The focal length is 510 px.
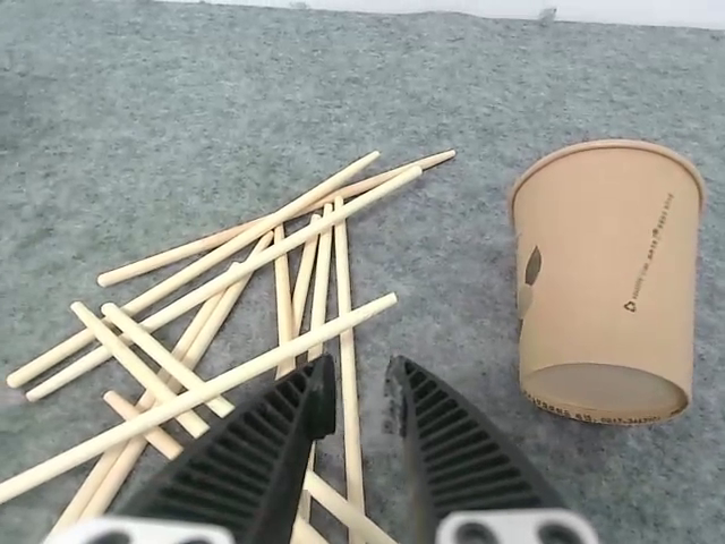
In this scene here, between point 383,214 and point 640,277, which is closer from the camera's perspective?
point 640,277

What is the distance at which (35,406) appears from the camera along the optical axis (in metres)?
0.202

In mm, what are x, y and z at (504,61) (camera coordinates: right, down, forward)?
(83, -133, 323)

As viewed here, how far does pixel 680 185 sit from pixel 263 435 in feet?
0.523

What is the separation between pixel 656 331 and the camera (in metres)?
0.156

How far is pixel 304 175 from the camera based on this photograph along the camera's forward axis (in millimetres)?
264

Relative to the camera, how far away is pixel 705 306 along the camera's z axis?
225 millimetres

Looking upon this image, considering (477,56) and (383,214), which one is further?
(477,56)

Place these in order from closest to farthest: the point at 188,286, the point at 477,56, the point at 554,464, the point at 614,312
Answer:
the point at 614,312 < the point at 554,464 < the point at 188,286 < the point at 477,56

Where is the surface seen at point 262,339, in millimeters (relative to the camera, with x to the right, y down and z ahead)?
(-47, 29, 219)

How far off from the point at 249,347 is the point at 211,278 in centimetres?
4.1

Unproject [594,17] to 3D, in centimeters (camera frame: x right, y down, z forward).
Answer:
(16.0, -18.4, 36.9)

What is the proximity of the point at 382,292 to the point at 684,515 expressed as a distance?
0.448ft

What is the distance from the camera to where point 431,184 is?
0.261 metres

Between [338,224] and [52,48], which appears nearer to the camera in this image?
[338,224]

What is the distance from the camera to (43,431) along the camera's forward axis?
196mm

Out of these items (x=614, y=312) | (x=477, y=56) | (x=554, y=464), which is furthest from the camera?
(x=477, y=56)

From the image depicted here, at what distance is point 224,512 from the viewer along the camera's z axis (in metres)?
0.082

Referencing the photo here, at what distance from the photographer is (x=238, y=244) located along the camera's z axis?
0.234 metres

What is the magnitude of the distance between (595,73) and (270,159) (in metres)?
0.208

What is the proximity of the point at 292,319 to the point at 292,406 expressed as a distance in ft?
0.346

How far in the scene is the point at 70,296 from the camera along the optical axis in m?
0.227

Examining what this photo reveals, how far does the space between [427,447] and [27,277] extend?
218 mm
